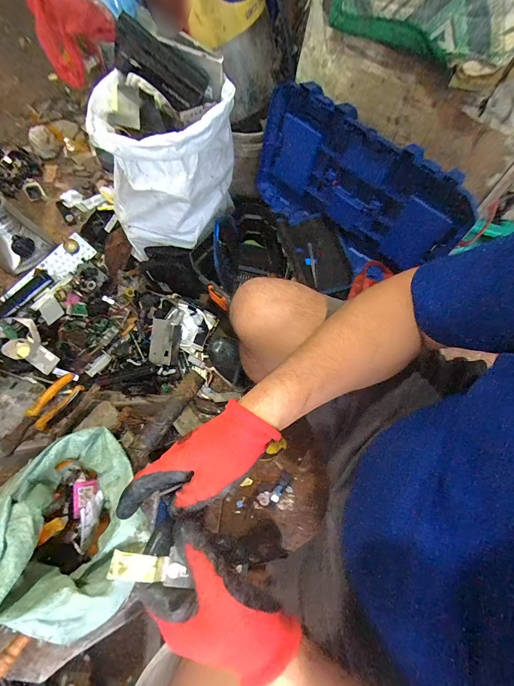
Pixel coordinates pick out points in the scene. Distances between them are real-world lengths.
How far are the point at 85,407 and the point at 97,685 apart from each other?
70.5 centimetres

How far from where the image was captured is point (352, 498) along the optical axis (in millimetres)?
407

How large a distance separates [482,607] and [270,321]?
14.90 inches

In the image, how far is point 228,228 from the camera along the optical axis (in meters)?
0.897

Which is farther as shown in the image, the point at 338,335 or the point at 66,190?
the point at 66,190

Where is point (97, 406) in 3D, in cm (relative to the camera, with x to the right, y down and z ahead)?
(-27.5, 11.0, 55.0)

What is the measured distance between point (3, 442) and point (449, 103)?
3.089 feet

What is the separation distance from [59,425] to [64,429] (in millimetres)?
14

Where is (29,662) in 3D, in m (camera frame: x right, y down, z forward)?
(-0.321, 0.451, 0.441)

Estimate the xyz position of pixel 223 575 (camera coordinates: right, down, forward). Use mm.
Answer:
(-28, 194, 260)

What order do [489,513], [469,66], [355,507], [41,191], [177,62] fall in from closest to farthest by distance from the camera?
[489,513], [355,507], [469,66], [177,62], [41,191]

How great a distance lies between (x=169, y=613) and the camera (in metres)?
0.259

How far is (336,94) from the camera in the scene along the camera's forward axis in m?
0.644

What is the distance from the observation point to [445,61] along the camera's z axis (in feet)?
1.635

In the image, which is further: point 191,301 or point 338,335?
point 191,301

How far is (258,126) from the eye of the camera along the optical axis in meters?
0.770

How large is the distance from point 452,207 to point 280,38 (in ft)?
1.658

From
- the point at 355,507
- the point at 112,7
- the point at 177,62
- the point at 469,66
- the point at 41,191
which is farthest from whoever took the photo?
the point at 41,191

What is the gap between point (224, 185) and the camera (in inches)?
30.83

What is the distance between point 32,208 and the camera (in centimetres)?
110.7

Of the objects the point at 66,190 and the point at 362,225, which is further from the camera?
the point at 66,190

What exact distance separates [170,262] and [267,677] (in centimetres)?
82.7

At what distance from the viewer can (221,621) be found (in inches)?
9.77
